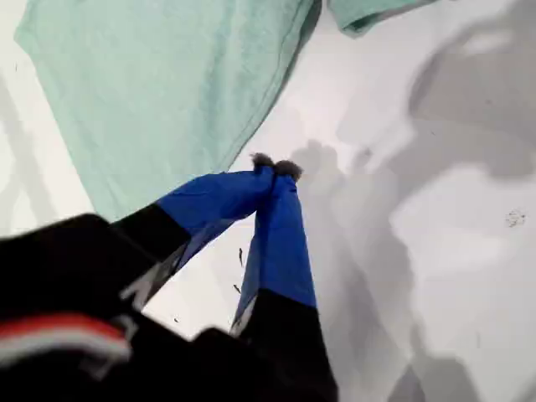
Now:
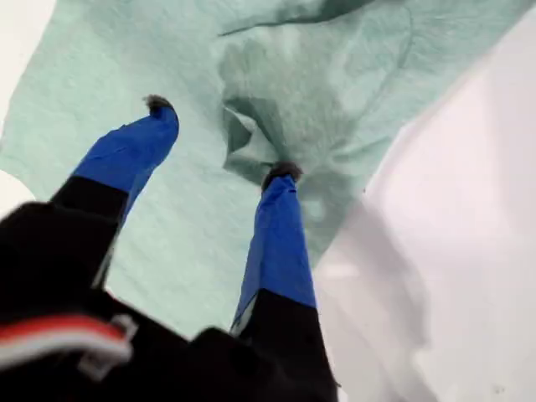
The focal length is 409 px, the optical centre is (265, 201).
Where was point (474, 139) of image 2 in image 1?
out of view
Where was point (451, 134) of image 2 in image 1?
out of view
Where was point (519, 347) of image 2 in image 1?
out of view
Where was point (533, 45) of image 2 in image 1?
out of view
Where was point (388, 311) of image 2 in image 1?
[354, 184]
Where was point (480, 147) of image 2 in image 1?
out of view
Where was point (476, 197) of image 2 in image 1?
out of view
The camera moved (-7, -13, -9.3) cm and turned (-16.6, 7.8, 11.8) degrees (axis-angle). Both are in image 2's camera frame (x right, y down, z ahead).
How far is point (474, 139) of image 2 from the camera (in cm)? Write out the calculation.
Match in image 1: out of view, so can't triangulate
Depth by eye ~ 20.0 cm
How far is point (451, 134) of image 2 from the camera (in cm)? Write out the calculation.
Match in image 1: out of view, so can't triangulate
Depth by eye ~ 20.3 cm
